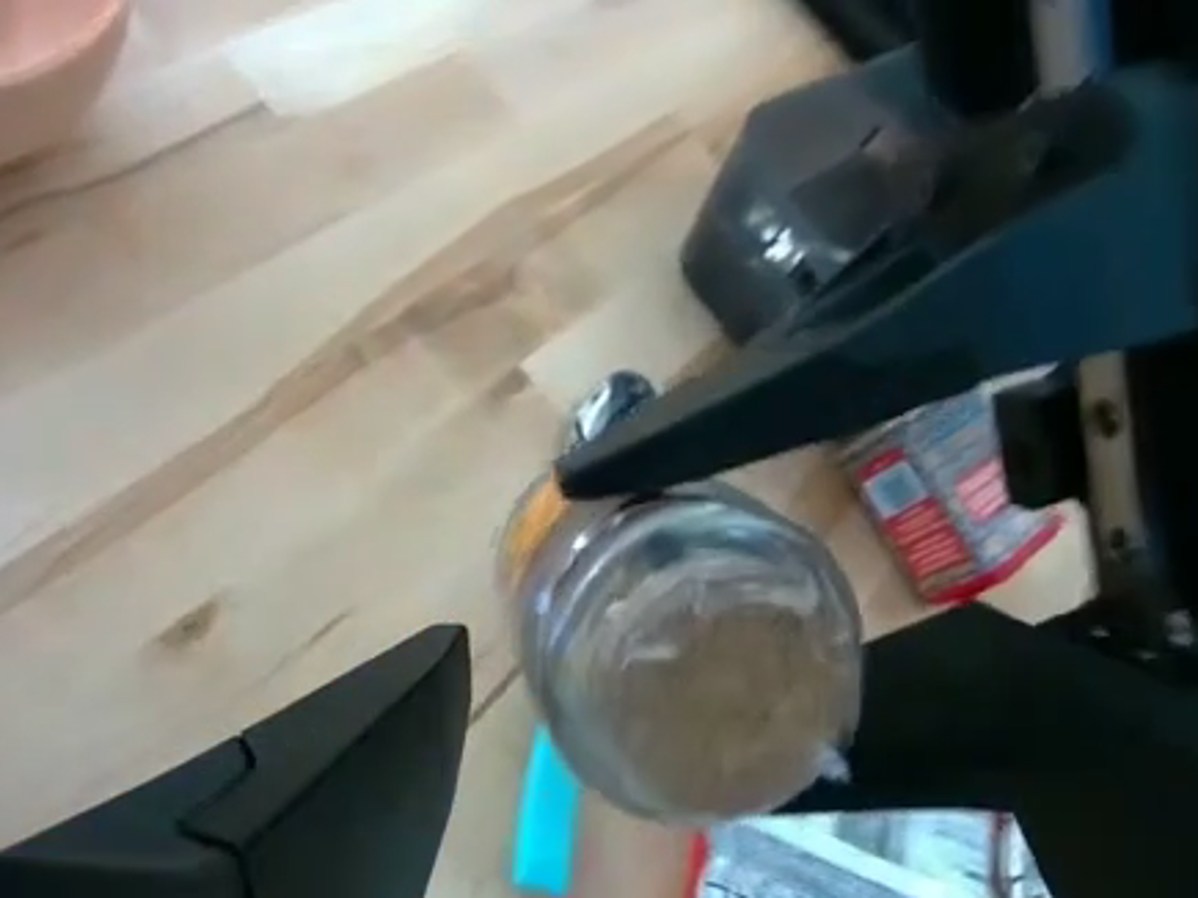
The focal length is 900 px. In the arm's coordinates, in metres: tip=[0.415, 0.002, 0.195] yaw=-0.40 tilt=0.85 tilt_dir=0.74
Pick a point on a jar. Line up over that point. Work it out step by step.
Jar: at (689, 651)
Where the gripper would land: (729, 656)
Offset right in the image ≈ -0.014 m
Offset up in the image ≈ -0.004 m
Image right, in the arm's axes = (cos(yaw), sin(yaw)) = (cos(-0.40), sin(-0.40)) = (0.921, -0.389)
Image up, in the arm's axes = (-sin(yaw), cos(yaw)) = (0.389, 0.921)
Move = offset right × image right + offset up × image up = -0.014 × (0.921, -0.389) + (-0.004) × (0.389, 0.921) = (-0.014, 0.002) m
New position = tip + move = (0.415, 0.002) + (-0.014, 0.002) = (0.401, 0.004) m
Length of the move = √((-0.014)² + 0.002²) = 0.014 m
Lined up already (within 0.02 m)? 0.014 < 0.02, so yes
